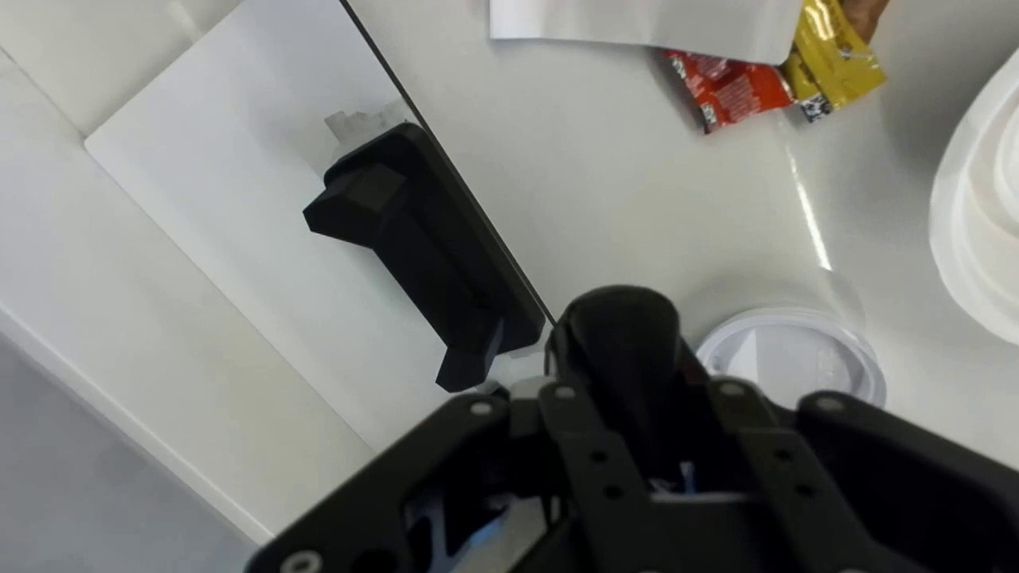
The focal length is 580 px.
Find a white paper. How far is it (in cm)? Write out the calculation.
Position in the image: (730, 29)
Opposite edges: (490, 32), (794, 32)
Apparent span = 794 − 490 = 304 px
Real span ≈ 11.6 cm
Distance from the camera = focal length × real span ÷ apparent span = 580 × 11.6 ÷ 304 = 22.1 cm
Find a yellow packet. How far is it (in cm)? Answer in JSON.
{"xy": [833, 70], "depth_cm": 21.8}
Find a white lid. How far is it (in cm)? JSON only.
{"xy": [783, 348], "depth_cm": 30.9}
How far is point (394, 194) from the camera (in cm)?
27.7
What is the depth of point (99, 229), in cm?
35.8
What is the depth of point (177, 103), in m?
0.306
